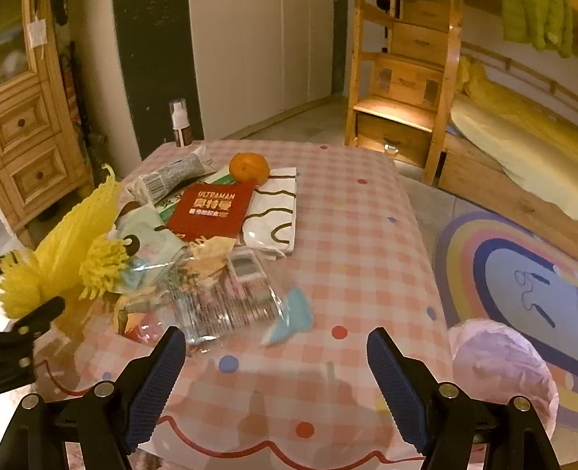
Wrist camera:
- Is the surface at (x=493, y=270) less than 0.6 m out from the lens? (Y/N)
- N
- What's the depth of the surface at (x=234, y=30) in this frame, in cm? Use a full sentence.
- In camera coordinates, the surface at (x=234, y=30) has a depth of 121 cm.
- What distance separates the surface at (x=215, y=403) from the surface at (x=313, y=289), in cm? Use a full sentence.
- The actual distance between the surface at (x=215, y=403) and the surface at (x=313, y=289) is close to 13 cm.
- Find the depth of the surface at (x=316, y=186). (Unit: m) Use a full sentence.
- From the lens, the surface at (x=316, y=186) is about 0.39 m away.
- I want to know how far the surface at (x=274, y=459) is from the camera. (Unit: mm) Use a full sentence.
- Along the camera's viewing axis, the surface at (x=274, y=459) is 136 mm out.
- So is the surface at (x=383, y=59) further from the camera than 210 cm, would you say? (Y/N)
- N
